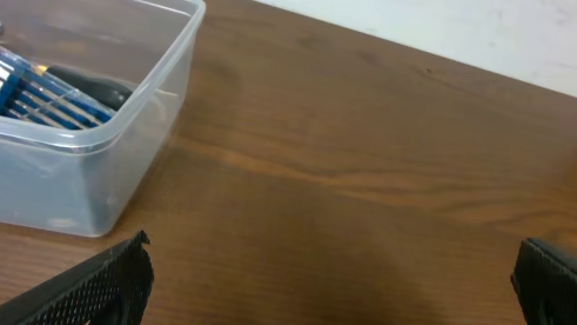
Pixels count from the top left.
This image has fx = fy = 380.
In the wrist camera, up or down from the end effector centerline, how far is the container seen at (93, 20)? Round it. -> 1 inch up
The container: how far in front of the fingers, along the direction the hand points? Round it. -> 10 inches
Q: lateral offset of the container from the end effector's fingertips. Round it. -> 8 inches left
